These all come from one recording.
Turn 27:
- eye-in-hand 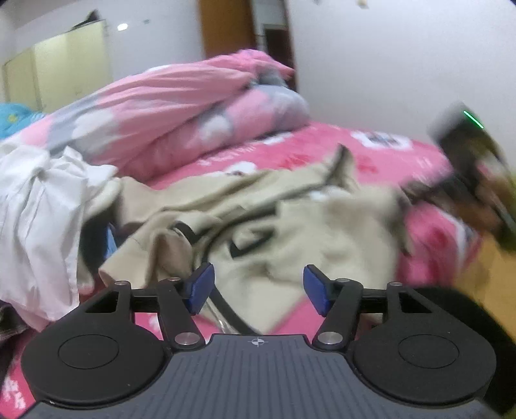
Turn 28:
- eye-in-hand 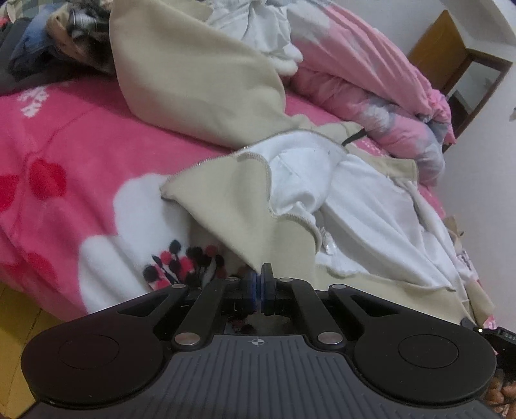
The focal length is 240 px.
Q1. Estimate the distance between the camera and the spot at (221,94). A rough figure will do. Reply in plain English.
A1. Approximately 0.27 metres.

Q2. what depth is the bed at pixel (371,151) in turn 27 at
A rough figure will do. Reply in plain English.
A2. 0.67 metres, roughly.

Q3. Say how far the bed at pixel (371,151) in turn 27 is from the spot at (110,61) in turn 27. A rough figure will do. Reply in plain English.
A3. About 2.55 metres, straight-line.

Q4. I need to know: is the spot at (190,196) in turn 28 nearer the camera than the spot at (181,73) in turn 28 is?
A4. Yes.

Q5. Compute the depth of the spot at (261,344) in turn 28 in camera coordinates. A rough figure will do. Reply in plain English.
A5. Depth: 0.06 metres.

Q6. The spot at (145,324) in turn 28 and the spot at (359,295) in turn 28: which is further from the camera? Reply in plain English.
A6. It's the spot at (359,295) in turn 28.

